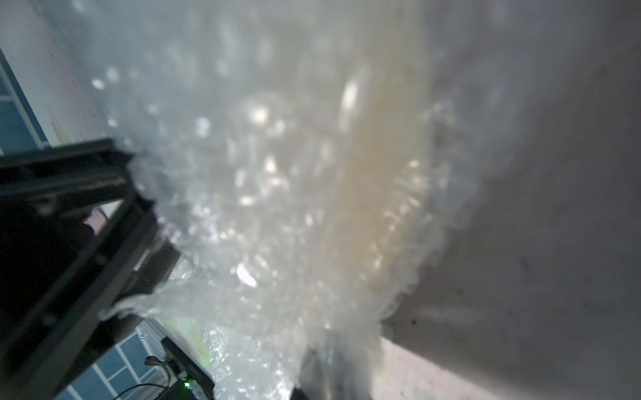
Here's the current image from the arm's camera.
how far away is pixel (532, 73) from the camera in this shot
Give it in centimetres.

About 4.3cm

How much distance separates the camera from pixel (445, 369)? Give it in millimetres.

About 80mm

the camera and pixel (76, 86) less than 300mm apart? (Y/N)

Y

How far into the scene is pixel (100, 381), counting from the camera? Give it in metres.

About 0.482m

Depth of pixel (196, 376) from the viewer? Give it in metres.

About 0.303m

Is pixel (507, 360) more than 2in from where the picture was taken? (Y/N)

Y

